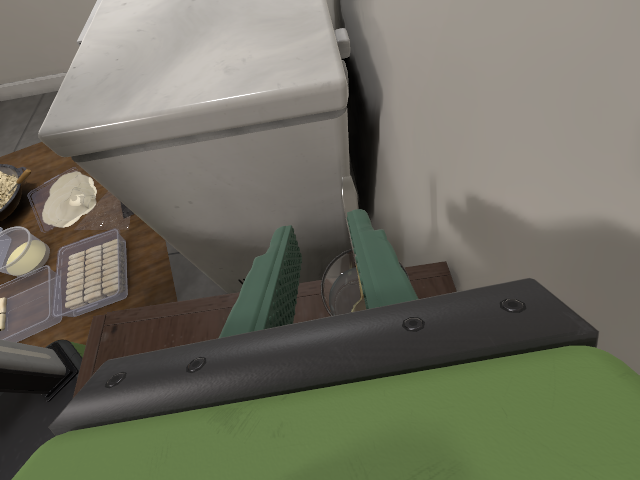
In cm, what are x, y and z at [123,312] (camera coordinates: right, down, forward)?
(-24.8, 9.2, 38.8)

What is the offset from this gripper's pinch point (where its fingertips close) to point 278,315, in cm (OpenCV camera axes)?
(-1.7, 3.0, -7.3)

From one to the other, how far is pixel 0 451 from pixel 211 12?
1219mm

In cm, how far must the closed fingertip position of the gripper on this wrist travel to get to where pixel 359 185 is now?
104.5

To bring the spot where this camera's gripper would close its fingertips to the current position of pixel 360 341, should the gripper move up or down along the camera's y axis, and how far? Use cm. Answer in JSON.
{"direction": "down", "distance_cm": 2.4}

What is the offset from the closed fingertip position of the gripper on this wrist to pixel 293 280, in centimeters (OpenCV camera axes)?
(-1.5, 2.2, -3.2)

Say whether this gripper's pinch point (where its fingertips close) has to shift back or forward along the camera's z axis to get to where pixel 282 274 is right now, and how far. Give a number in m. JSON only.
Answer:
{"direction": "back", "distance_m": 0.052}

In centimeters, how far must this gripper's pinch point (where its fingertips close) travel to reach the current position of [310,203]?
56.6

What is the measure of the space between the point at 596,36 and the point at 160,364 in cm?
21.7

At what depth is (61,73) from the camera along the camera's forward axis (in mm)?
2029

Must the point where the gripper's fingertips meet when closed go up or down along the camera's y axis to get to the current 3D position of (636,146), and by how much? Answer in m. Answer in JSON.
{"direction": "up", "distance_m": 0.038}

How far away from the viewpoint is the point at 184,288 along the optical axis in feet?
4.217

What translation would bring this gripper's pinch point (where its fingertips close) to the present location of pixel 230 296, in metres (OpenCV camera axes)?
(-0.113, 0.072, 0.196)

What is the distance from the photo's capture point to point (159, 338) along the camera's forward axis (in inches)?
14.42

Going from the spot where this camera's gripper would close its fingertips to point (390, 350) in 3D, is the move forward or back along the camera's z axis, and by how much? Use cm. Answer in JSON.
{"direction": "back", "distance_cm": 12.4}

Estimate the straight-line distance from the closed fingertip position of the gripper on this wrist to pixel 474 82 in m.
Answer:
0.188

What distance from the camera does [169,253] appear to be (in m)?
1.377

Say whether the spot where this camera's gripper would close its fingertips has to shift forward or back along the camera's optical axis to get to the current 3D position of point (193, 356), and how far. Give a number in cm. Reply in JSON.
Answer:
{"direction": "back", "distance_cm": 11.1}

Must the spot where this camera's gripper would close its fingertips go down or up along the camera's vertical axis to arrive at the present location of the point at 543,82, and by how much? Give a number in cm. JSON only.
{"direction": "up", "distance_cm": 8.9}

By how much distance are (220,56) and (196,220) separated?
36.7 cm
